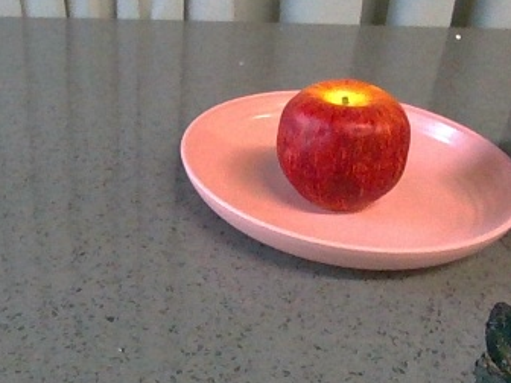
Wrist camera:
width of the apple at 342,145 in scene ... 7 centimetres
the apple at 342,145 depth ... 31 centimetres
